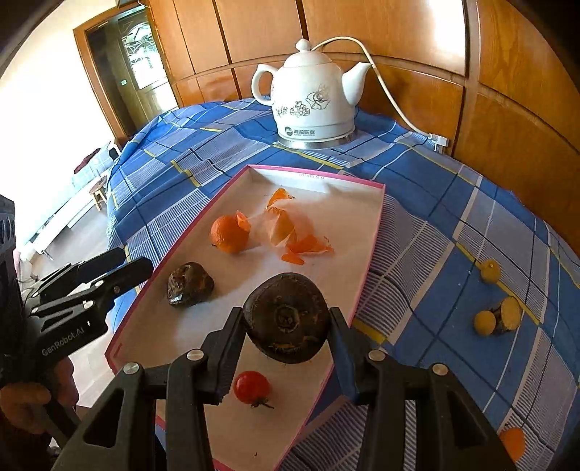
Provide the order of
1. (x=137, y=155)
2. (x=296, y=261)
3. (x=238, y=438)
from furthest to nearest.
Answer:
1. (x=137, y=155)
2. (x=296, y=261)
3. (x=238, y=438)

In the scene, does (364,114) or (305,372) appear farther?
(364,114)

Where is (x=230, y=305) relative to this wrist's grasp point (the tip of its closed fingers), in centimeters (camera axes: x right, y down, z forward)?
(-5.2, 1.1, 6.8)

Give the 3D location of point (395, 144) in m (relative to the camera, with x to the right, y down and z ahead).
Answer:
(0.195, -0.193, 0.327)

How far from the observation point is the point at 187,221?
28.6 cm

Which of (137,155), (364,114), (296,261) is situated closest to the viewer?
(296,261)

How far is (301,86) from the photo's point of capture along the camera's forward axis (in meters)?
0.270

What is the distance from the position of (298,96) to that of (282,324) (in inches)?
12.98

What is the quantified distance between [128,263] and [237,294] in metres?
0.103

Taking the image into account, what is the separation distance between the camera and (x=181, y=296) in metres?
0.184

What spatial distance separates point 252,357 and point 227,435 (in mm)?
72

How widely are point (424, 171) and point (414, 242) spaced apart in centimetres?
14.8

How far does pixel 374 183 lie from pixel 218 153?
308mm

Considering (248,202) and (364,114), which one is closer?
(248,202)

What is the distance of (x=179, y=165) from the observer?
0.389m

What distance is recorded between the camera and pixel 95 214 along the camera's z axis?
152.7cm

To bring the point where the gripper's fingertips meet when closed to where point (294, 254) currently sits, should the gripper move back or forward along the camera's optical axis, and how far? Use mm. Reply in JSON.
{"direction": "forward", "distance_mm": 63}

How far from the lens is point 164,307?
205mm

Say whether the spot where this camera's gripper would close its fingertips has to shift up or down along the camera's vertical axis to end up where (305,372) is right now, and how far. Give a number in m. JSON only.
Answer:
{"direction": "down", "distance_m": 0.053}

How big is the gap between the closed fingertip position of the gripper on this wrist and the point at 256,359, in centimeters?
6.4

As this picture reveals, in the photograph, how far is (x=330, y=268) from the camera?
203 millimetres

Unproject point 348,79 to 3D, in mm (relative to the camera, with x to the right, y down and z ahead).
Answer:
(98, -273, 260)

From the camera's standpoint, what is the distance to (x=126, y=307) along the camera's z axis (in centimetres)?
21.5

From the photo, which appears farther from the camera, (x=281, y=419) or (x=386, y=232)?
(x=386, y=232)

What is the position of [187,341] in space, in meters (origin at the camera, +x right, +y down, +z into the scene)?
(-0.090, 0.081, 0.180)

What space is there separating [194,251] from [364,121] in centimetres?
42.2

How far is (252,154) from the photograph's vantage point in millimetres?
371
